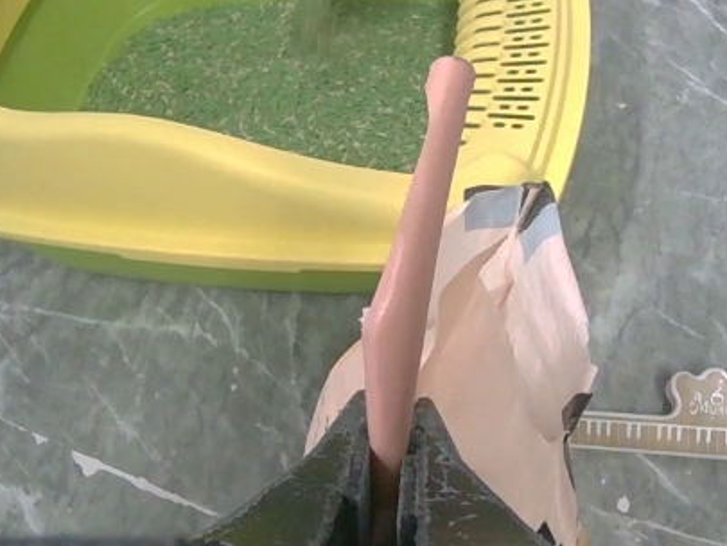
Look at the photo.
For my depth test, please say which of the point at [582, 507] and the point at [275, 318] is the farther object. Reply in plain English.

The point at [275, 318].

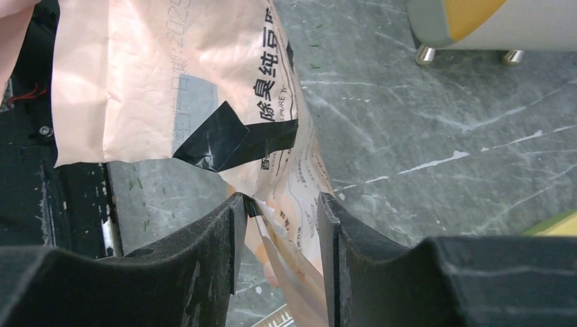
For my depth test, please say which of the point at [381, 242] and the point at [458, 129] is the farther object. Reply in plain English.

The point at [458, 129].

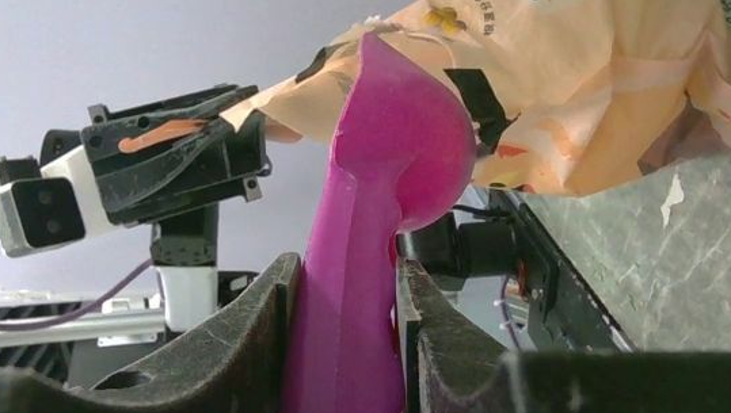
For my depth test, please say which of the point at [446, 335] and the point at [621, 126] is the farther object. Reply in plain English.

The point at [621, 126].

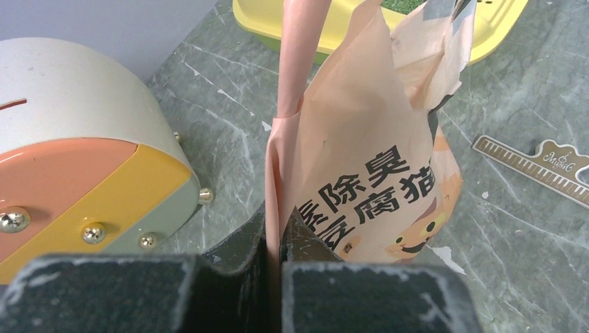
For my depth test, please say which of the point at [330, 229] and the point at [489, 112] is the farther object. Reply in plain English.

The point at [489, 112].

